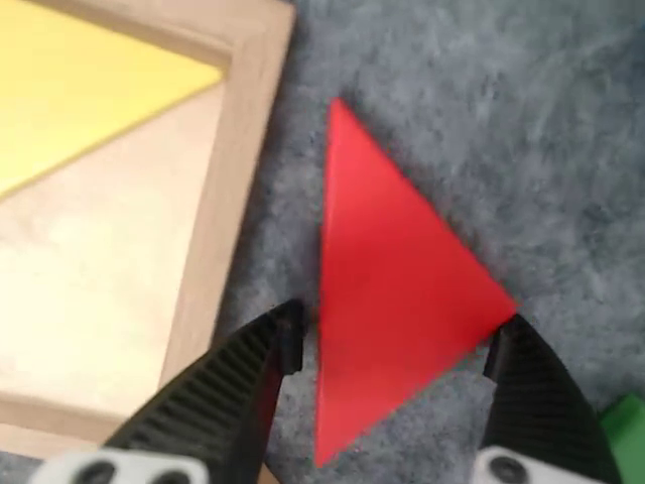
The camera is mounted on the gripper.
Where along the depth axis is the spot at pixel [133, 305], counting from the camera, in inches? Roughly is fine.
Close to 4 inches.
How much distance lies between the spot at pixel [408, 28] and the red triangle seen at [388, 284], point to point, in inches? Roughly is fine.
It's about 2 inches.
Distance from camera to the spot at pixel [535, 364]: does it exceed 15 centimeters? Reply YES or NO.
NO
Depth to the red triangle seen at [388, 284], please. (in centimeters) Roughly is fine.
About 11 centimeters.
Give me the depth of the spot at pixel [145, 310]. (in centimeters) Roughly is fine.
The spot at pixel [145, 310] sits about 11 centimeters away.
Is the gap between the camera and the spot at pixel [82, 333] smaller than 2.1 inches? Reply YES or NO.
NO
